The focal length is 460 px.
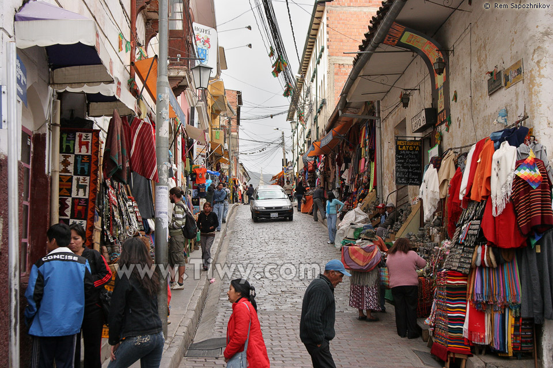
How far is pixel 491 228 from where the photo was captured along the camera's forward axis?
5.57 meters

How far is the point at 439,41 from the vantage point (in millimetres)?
9133

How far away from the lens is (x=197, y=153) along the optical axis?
23.5 metres

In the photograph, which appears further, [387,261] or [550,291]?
[387,261]

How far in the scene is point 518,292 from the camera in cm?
549

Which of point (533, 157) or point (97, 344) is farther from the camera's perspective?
point (533, 157)

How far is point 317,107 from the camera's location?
33000mm

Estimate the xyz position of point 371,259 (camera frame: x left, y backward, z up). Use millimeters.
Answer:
(-1627, -7957, -1300)

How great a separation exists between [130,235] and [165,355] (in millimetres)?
2430

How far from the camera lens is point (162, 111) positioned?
21.3ft

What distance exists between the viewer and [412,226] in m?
10.4

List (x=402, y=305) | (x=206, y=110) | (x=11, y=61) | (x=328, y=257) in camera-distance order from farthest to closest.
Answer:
(x=206, y=110)
(x=328, y=257)
(x=402, y=305)
(x=11, y=61)

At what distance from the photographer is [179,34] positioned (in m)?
13.8

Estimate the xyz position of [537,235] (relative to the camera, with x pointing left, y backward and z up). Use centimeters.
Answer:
(-296, -526, -58)

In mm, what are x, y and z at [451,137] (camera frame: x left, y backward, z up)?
(-3217, -8531, 864)

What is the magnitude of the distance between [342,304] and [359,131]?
9793mm

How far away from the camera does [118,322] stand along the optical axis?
4.07 meters

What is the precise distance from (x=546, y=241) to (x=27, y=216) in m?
5.80

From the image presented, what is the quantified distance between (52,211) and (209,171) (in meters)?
18.9

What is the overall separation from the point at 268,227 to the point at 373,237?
1101 cm

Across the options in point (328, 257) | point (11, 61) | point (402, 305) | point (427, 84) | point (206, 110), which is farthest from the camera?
point (206, 110)

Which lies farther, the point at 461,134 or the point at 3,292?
the point at 461,134

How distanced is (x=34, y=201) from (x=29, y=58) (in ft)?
5.13
